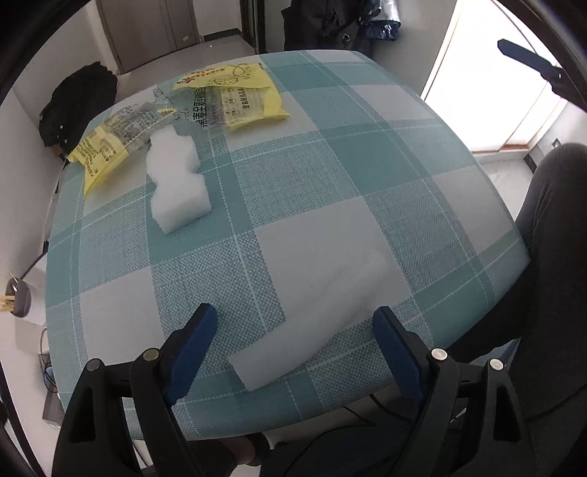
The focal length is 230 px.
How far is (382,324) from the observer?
98 mm

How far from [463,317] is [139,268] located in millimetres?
216

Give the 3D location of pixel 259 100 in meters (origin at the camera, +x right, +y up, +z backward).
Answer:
(-0.029, 0.129, -0.162)

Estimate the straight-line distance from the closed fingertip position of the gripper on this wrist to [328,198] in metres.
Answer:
0.074

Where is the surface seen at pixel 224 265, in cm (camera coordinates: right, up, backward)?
(-3.9, -0.9, -12.6)

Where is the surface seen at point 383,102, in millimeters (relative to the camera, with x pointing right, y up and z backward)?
(97, 158, -189)

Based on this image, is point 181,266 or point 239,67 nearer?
point 181,266

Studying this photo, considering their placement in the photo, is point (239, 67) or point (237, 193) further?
point (239, 67)

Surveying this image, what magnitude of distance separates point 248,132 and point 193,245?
0.103 m

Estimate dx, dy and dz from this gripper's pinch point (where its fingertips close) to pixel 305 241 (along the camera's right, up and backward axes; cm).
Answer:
(0.8, 4.0, -0.2)

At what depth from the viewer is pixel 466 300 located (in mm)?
118

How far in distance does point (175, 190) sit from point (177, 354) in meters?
0.094

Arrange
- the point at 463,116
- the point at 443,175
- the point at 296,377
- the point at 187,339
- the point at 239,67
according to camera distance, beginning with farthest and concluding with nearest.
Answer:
1. the point at 463,116
2. the point at 239,67
3. the point at 443,175
4. the point at 296,377
5. the point at 187,339

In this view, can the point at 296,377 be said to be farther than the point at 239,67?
No

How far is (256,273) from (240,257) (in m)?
0.014

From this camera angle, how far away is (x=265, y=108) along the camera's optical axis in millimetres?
158

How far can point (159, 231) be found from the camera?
0.131 meters

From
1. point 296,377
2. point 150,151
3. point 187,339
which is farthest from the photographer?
point 150,151

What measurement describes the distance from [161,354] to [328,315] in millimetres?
81

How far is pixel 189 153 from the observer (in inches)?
5.21

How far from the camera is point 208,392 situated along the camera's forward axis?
9.9 cm

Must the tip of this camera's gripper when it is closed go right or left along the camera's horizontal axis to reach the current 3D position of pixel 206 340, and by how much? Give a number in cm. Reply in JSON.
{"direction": "left", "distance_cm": 4.0}

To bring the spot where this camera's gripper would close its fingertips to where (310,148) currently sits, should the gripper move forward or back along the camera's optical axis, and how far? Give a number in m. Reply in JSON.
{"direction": "forward", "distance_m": 0.028}

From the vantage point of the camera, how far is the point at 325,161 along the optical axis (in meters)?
0.155

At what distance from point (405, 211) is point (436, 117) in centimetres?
15.7

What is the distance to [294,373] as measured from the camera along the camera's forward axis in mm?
105

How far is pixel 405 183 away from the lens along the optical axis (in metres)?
0.150
